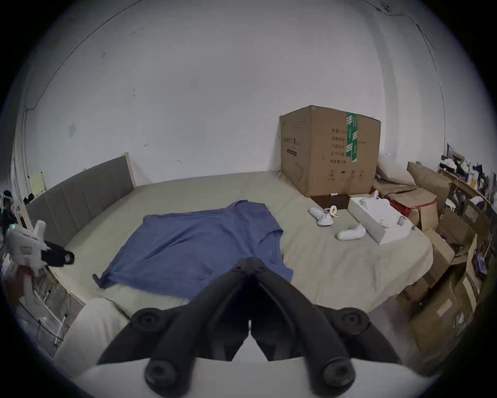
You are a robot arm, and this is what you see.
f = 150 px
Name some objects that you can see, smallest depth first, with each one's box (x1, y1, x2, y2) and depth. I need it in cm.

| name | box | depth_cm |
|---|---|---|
| blue shirt | [93, 200, 293, 298] | 42.6 |
| large cardboard box | [280, 105, 381, 197] | 67.9 |

